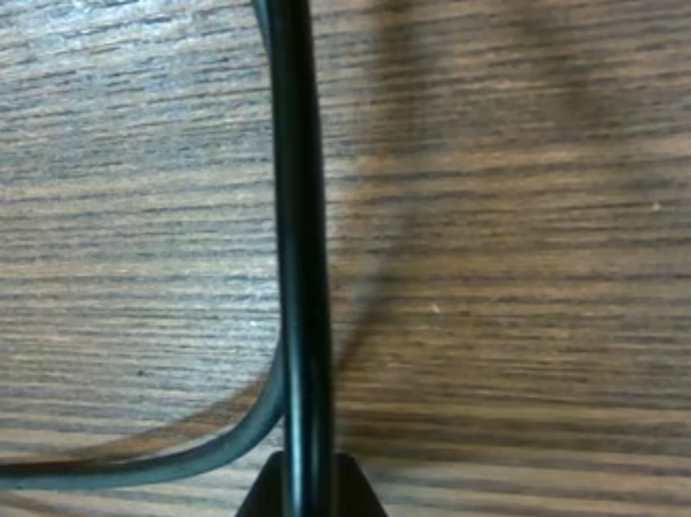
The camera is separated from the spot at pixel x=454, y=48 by 6.9 centimeters.
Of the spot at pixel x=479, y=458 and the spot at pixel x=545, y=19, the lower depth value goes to the spot at pixel x=545, y=19.
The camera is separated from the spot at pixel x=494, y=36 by 6.7 centimeters.
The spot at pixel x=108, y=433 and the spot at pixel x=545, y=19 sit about 9.3 centimeters from each other.
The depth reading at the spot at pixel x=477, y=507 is 9.9 centimeters.
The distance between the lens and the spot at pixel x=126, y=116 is 8.2 centimeters.
